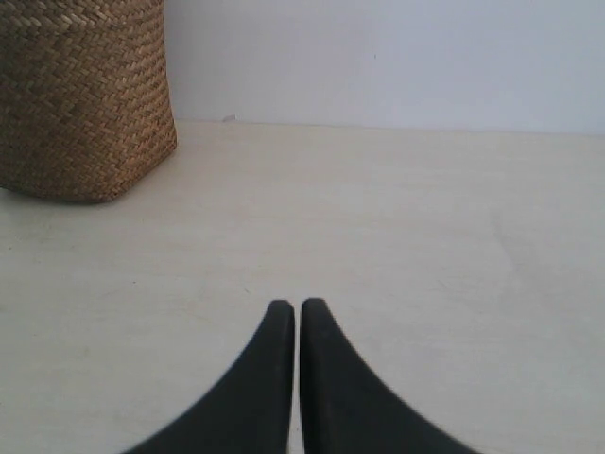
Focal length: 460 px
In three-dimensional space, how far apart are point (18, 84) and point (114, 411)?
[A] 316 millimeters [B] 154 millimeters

[A]

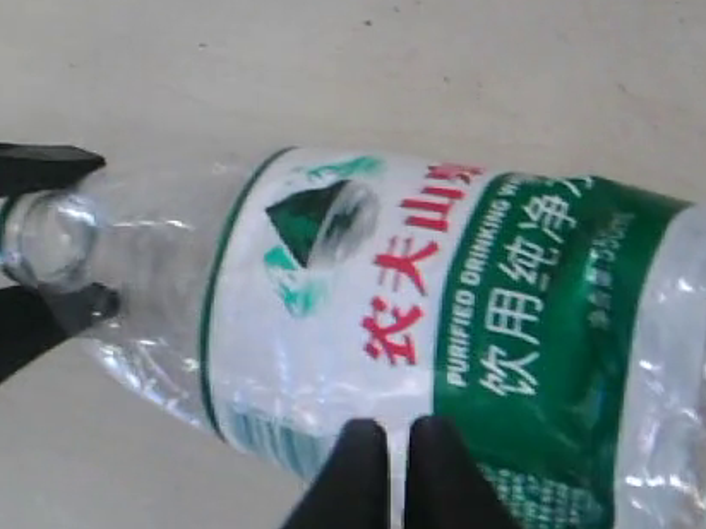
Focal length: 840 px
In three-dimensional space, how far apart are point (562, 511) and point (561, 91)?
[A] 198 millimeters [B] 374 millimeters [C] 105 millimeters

[C]

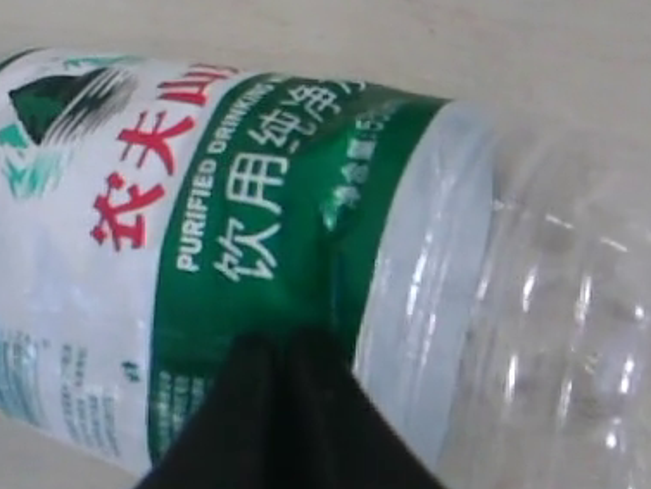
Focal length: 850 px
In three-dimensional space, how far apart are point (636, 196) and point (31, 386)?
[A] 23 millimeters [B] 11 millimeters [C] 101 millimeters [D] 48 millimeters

[C]

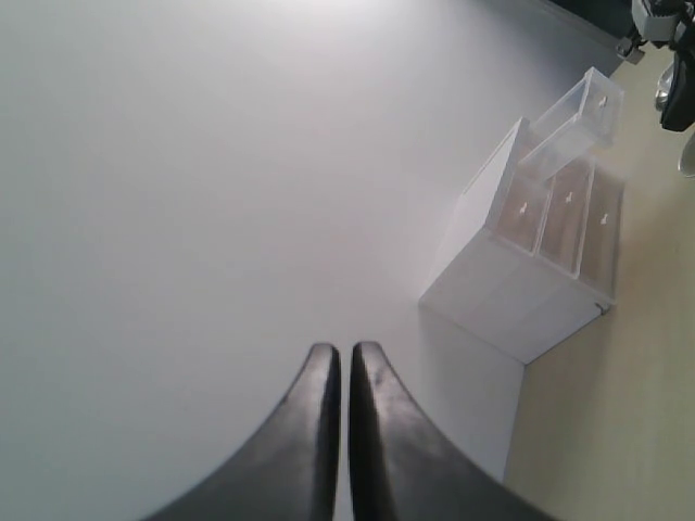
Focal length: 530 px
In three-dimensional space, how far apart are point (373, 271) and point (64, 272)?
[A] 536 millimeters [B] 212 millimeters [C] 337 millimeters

[C]

